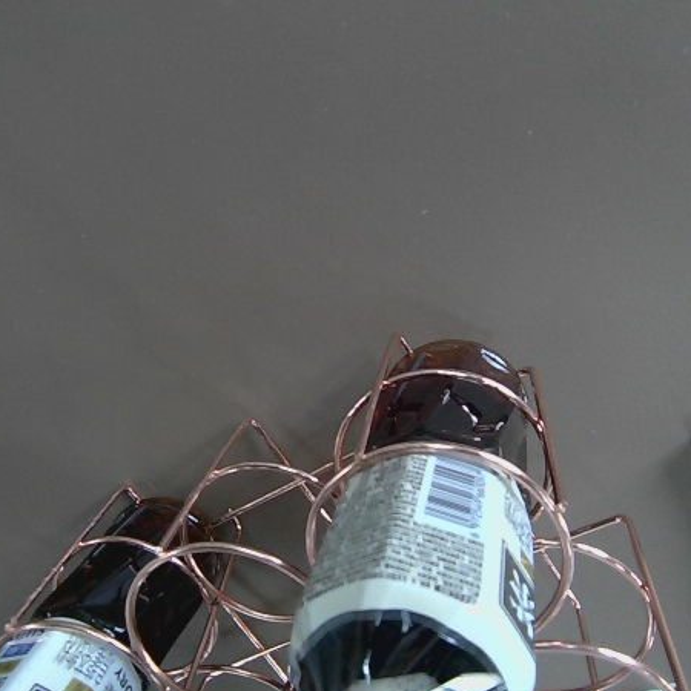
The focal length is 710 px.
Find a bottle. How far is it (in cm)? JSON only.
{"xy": [413, 625], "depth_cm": 16.0}
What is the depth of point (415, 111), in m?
0.291
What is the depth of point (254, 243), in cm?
32.1
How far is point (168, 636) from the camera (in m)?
0.320
